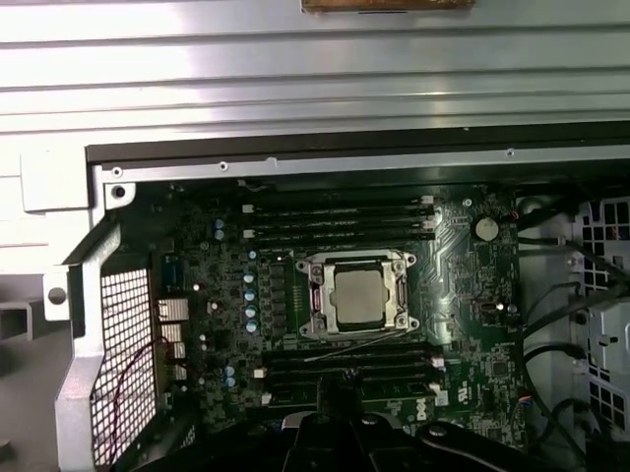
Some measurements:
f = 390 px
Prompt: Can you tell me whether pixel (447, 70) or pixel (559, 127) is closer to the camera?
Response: Pixel (559, 127).

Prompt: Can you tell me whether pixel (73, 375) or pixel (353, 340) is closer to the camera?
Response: Pixel (73, 375).

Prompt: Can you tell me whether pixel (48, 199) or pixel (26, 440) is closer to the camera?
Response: Pixel (48, 199).

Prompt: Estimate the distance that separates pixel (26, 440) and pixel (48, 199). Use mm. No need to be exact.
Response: Approx. 284 millimeters.

